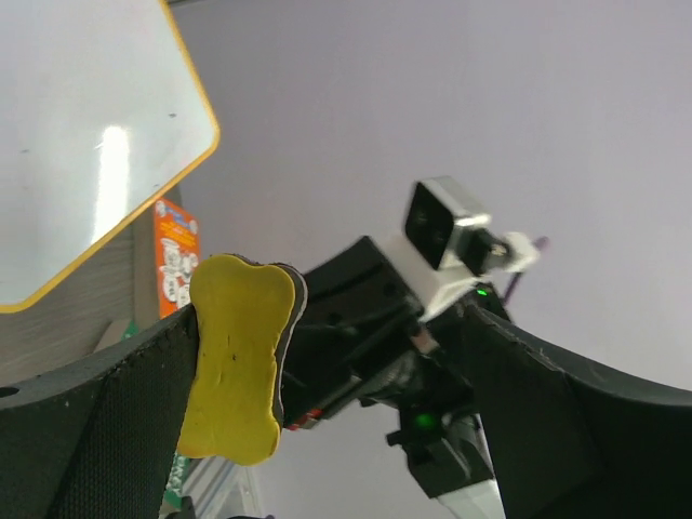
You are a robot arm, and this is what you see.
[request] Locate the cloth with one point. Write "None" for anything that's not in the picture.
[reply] None
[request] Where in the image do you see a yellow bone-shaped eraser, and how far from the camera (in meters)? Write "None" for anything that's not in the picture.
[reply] [236, 358], 0.144 m
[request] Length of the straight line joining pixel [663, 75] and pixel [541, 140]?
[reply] approximately 0.191 m
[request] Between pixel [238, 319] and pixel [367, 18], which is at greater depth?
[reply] pixel [367, 18]
